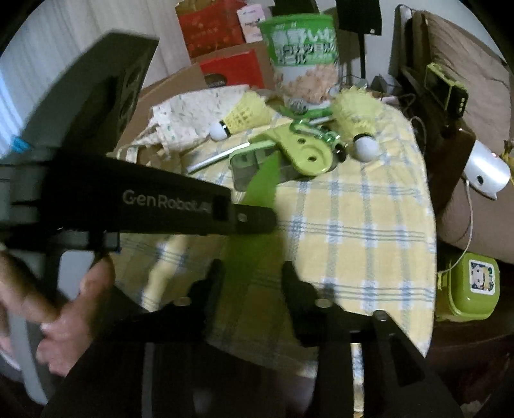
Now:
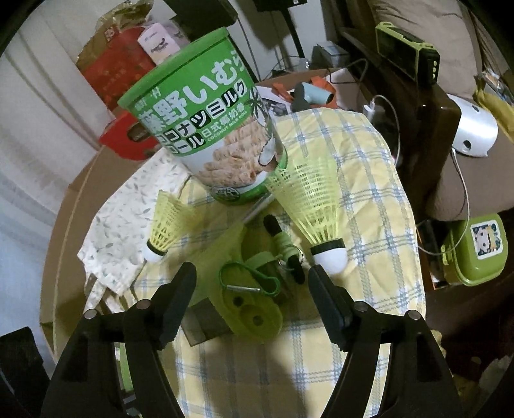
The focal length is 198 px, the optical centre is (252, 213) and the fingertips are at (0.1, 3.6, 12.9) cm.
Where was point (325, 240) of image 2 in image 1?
[364, 133]
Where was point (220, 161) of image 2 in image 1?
[308, 77]
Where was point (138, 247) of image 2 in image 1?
[204, 128]
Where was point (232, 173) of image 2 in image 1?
[311, 89]
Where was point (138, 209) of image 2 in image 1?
[213, 109]
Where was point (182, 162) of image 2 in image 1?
[282, 71]
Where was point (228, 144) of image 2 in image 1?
[316, 70]
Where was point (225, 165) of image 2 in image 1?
[310, 81]
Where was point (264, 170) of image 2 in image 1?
[329, 100]
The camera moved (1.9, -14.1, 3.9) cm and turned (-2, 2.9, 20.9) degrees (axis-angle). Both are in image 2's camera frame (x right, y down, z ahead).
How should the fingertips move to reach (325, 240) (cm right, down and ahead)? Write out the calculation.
Match in image 1: (364, 133)
Lens distortion: too large to triangulate
Estimated depth ≈ 13.0 cm
Right of the camera ≈ 5.1 cm
Down from the camera ≈ 1.9 cm
Offset = (right, down, depth) - fingertips = (5.1, 1.9, 13.0) - (0.1, 3.6, 12.9) = (5.0, -1.7, 0.1) cm
Would the fingertips close on that exact spot? maybe
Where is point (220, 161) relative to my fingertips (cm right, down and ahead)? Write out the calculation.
Match in image 1: (308, 77)
Lens distortion: too large to triangulate
Estimated depth ≈ 14.8 cm
Right of the camera = (x - centre x) × depth / focal length = (220 - 252) × 14.8 / 198 = -2.4 cm
Down from the camera = (y - centre y) × depth / focal length = (161 - 213) × 14.8 / 198 = -3.9 cm
Offset = (right, down, depth) - fingertips = (-2.4, -3.9, 14.8) - (0.1, 3.6, 12.9) = (-2.5, -7.5, 1.9) cm
Would the fingertips close on that exact spot? no
